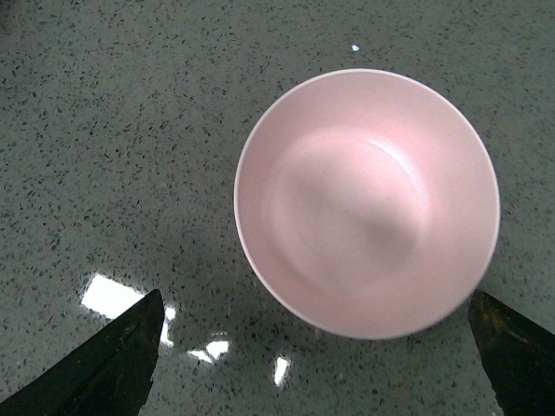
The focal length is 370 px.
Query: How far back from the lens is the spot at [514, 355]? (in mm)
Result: 82 millimetres.
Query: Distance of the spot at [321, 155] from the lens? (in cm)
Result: 20.2 centimetres.
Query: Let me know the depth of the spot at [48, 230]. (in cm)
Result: 18.8 centimetres.
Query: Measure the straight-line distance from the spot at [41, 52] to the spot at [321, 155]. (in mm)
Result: 162 millimetres.
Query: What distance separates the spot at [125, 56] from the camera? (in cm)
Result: 20.5 centimetres.
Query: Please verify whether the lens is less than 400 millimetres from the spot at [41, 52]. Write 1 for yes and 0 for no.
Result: 1
